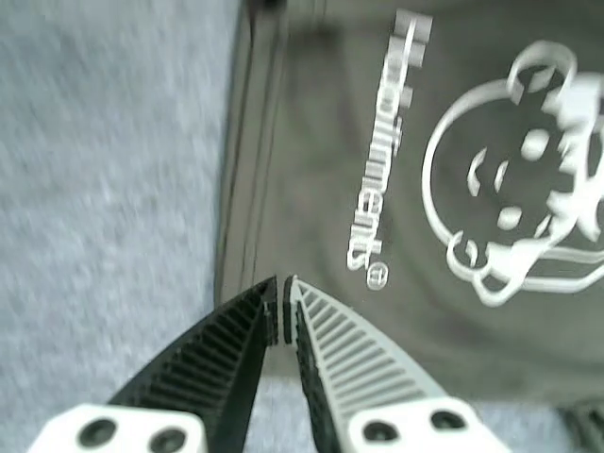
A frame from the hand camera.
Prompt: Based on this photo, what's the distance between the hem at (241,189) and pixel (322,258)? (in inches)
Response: 2.3

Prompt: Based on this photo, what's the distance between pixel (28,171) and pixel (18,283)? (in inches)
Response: 2.5

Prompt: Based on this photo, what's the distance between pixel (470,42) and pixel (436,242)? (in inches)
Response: 4.0

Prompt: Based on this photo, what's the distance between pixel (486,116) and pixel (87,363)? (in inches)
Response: 10.1

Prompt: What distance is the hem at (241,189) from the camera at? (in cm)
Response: 22.2

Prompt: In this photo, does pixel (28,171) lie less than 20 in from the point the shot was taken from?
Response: yes

